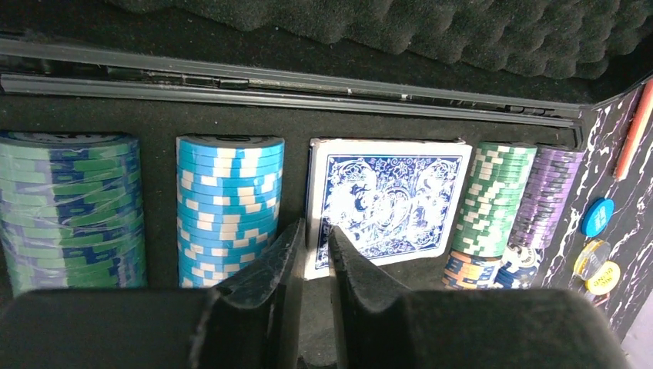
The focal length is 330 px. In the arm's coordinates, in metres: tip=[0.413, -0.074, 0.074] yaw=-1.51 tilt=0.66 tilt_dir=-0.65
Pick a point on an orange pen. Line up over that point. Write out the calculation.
Orange pen: at (635, 127)
Spot straight below the gripper: (315, 227)
Offset right in the picture ≈ 0.400 m
Offset up in the picture ≈ -0.001 m
Picture right, in the arm's axes = (cos(yaw), sin(yaw)) = (cos(-1.51), sin(-1.51)) = (0.061, -0.998)
Picture up, in the arm's axes = (-sin(yaw), cos(yaw)) = (0.998, 0.061)
Move = offset right * picture right + offset up * picture up = 0.400 * (0.061, -0.998) + (-0.001) * (0.998, 0.061) = (0.023, -0.399) m
New position = tip + move = (0.413, -0.074) + (0.023, -0.399) = (0.436, -0.473) m
Distance to move = sqrt(0.023^2 + (-0.399)^2) = 0.400 m
Already lined up (within 0.02 m)? 0.400 >= 0.02, so no
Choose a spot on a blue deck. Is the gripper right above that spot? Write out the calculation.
Blue deck: at (389, 196)
Spot straight below the gripper: (315, 227)
Offset right in the picture ≈ 0.038 m
Offset up in the picture ≈ 0.009 m
Picture right, in the arm's axes = (cos(yaw), sin(yaw)) = (cos(-1.51), sin(-1.51)) = (0.061, -0.998)
Picture up, in the arm's axes = (-sin(yaw), cos(yaw)) = (0.998, 0.061)
Move = offset right * picture right + offset up * picture up = 0.038 * (0.061, -0.998) + 0.009 * (0.998, 0.061) = (0.011, -0.037) m
New position = tip + move = (0.413, -0.074) + (0.011, -0.037) = (0.424, -0.111) m
Distance to move = sqrt(0.011^2 + (-0.037)^2) = 0.039 m
Lined up (within 0.02 m)? 0.039 >= 0.02, so no
